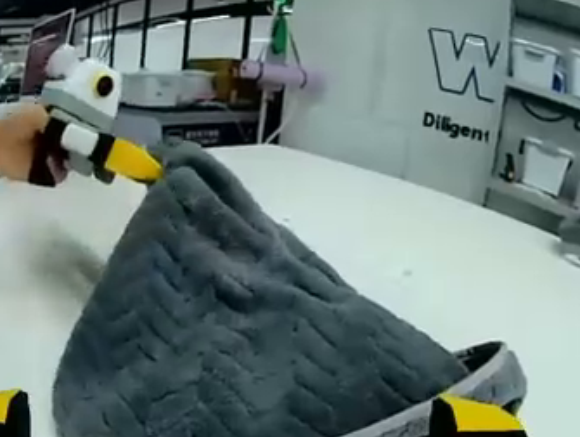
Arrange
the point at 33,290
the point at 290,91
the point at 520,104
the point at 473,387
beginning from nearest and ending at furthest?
the point at 473,387 → the point at 33,290 → the point at 520,104 → the point at 290,91

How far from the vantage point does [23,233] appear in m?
0.383

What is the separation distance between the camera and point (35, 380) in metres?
0.190

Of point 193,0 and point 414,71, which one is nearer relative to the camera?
point 414,71

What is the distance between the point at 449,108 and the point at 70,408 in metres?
2.665

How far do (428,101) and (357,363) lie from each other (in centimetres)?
256.4

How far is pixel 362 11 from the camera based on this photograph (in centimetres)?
238.3

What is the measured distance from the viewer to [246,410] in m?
0.168

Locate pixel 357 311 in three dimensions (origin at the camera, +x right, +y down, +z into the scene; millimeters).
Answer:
(43, 57, 218)

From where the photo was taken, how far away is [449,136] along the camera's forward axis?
2.377m

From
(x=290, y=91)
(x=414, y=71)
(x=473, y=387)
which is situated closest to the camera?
(x=473, y=387)

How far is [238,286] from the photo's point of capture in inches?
8.54

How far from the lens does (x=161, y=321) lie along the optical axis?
202 mm

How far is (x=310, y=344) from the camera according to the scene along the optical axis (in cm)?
20.1

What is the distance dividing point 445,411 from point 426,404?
0.270 feet

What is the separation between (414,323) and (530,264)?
38.1 cm

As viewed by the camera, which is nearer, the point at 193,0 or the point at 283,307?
the point at 283,307

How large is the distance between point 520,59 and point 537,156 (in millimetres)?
537

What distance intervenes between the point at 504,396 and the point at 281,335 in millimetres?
151

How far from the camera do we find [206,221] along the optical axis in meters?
0.239

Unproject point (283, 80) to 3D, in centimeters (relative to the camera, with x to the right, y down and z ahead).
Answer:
(-2.5, -93.5, 236.1)

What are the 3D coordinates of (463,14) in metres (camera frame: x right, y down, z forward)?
(1.280, -1.411, 2.078)
